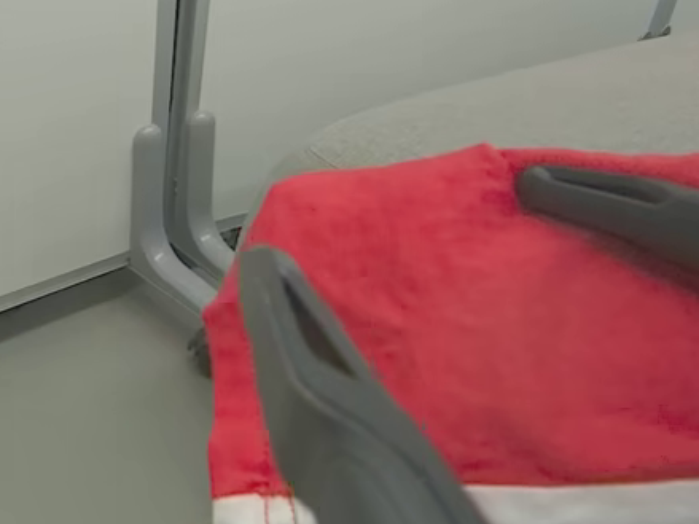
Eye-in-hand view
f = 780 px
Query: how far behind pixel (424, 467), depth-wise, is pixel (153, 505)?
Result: 64.9 centimeters.
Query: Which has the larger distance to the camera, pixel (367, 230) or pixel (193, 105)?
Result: Pixel (193, 105).
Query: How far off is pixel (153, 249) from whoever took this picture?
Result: 93.8 centimeters.
